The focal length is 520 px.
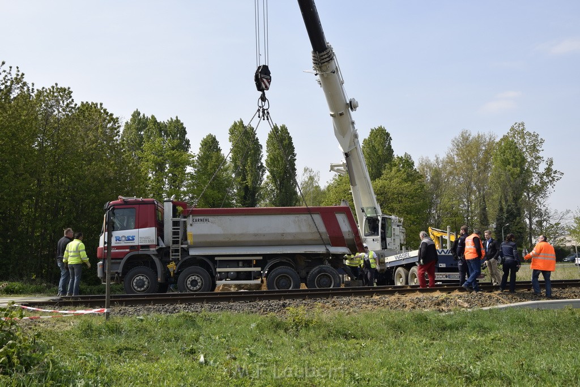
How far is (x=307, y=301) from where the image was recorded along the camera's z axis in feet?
39.5

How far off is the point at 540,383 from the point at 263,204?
4504 centimetres

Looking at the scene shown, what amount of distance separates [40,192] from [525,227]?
48.6 m

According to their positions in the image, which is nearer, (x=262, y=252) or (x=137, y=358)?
(x=137, y=358)

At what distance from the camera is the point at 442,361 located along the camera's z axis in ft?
21.9

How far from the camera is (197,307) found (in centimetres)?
1159

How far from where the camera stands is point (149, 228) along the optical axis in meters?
15.1

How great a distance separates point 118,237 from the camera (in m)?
15.0

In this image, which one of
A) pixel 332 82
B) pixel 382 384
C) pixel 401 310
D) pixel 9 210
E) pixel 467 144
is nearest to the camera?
pixel 382 384

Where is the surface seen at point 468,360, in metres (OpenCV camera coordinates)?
(2.31, 2.16, 6.79)

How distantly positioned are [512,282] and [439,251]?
416 cm

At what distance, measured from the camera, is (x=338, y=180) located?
5216 cm

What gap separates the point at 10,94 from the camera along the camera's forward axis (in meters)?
23.7

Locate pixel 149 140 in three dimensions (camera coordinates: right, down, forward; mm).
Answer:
(-13860, -5243, 51500)

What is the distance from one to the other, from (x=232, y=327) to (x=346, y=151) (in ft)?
39.0

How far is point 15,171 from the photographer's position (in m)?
22.2

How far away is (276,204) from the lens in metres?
45.5

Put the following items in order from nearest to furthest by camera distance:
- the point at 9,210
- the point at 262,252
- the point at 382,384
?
1. the point at 382,384
2. the point at 262,252
3. the point at 9,210

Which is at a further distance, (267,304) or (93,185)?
(93,185)

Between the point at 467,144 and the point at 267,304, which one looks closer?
the point at 267,304

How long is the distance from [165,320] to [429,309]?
17.7ft

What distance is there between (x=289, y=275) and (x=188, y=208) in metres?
3.58

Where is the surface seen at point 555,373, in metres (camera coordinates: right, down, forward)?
(3.14, 2.13, 6.18)
